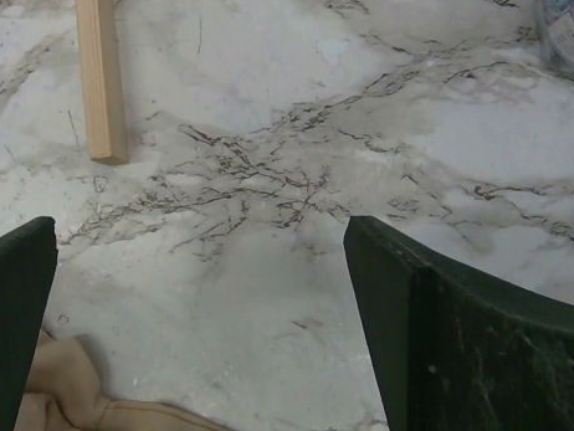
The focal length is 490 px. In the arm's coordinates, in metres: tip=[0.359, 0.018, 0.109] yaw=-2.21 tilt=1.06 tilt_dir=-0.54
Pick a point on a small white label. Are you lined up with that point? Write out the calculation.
Small white label: at (573, 45)
Where the gripper would land if lowered vertically: (239, 234)
Offset right in the image: about 0.149 m
Offset up in the image: about 0.077 m
Image right, in the arm's axes = (cos(yaw), sin(yaw)) = (cos(-2.21), sin(-2.21)) = (-0.597, -0.803)
Image up, in the arm's axes = (-sin(yaw), cos(yaw)) = (0.803, -0.597)
Move = offset right * image right + offset up * image up = 0.149 * (-0.597, -0.803) + 0.077 * (0.803, -0.597) = (-0.027, -0.166) m
New position = tip + move = (0.359, 0.018) + (-0.027, -0.166) = (0.332, -0.148) m
Distance to move = sqrt((-0.027)^2 + (-0.166)^2) = 0.168 m
Lined up (within 0.02 m)? 0.168 >= 0.02, so no
